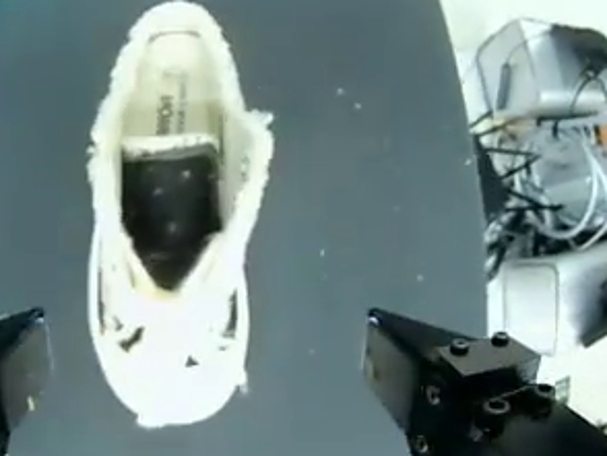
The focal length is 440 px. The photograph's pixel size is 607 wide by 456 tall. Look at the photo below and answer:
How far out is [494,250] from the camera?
1.041 m

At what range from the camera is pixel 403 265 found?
0.318 metres

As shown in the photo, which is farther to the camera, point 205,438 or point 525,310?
point 525,310

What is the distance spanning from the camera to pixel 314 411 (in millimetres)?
298

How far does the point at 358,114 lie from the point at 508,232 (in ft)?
2.926

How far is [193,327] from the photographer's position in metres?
0.214

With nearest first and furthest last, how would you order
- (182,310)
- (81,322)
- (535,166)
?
1. (182,310)
2. (81,322)
3. (535,166)

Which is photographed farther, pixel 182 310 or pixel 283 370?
pixel 283 370

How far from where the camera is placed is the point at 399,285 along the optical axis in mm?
316

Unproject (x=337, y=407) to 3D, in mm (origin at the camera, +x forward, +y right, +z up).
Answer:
(302, 30, -131)

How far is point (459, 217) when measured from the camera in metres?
0.331

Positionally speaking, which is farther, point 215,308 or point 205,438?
point 205,438

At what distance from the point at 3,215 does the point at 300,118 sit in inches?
8.81

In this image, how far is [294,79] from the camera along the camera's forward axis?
11.97 inches

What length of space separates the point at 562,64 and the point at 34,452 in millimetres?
1221

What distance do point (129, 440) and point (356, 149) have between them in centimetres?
26.4

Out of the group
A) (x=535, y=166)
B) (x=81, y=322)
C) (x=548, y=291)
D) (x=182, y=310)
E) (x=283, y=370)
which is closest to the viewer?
(x=182, y=310)

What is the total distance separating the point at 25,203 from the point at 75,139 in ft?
0.190

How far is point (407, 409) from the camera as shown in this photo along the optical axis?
0.298 ft

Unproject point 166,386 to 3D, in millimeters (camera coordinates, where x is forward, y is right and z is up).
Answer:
(233, -75, -94)

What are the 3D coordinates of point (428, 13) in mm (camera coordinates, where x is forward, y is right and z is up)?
(337, 117, 178)

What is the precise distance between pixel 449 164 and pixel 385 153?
57 mm

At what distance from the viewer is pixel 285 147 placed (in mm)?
300
